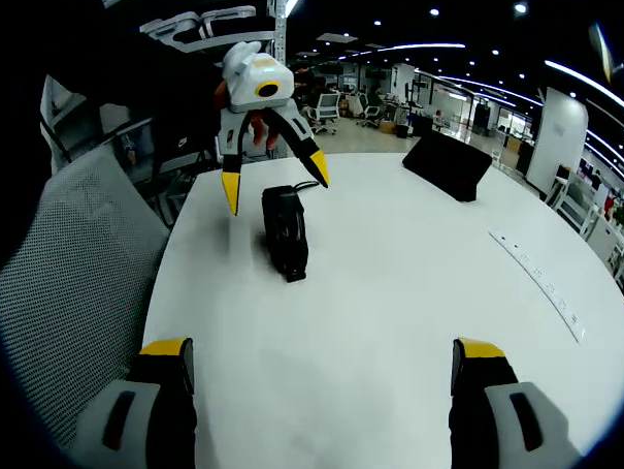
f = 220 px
Seen from the camera, pixel (x=302, y=383) lies at a depth of 15.9 centimetres.
From the camera, pixel (x=366, y=82) is more distant than pixel (x=383, y=139) by 132.2 centimetres.
In the real scene, pixel (x=366, y=82) and pixel (x=383, y=139) are separated by 288.5 centimetres, point to point.
The distance separating pixel (x=462, y=105) and pixel (x=229, y=96) is roughly 647.1 centimetres.
Measured from the camera, the closer of pixel (x=462, y=105) and pixel (x=247, y=401) is pixel (x=247, y=401).
